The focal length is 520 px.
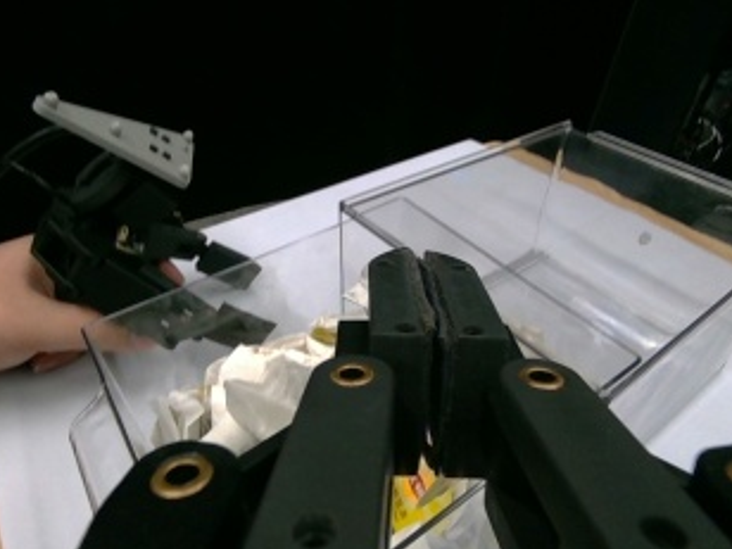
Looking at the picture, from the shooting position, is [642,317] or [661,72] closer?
[642,317]

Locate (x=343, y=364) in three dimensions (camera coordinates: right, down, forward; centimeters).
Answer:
(-0.3, 1.3, 7.4)

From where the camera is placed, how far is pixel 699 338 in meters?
0.211

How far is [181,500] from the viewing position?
54mm

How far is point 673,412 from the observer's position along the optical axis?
291 millimetres

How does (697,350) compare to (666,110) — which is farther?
(666,110)

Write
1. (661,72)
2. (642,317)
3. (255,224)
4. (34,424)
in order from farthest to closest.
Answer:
(661,72) → (255,224) → (642,317) → (34,424)

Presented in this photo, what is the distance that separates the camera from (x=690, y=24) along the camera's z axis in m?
1.188

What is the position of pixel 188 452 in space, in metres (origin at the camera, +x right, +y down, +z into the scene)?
(-0.021, 0.021, 0.060)

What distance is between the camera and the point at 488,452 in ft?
0.258

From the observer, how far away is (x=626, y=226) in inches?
13.29

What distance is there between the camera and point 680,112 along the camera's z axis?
1.306 metres

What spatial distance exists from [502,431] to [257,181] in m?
1.352

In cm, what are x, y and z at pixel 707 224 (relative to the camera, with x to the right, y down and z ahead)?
(19.6, -2.9, 29.2)

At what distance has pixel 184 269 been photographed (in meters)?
0.398

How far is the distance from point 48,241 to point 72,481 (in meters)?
0.122

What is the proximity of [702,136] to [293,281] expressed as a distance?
1729 millimetres

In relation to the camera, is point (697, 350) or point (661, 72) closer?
point (697, 350)

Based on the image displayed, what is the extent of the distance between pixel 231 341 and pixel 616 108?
1380 millimetres

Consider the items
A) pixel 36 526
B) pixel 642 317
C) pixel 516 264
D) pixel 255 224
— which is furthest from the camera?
pixel 255 224

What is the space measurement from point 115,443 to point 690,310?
32.9cm

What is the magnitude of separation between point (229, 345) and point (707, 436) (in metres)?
0.265

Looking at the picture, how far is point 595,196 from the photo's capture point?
347mm
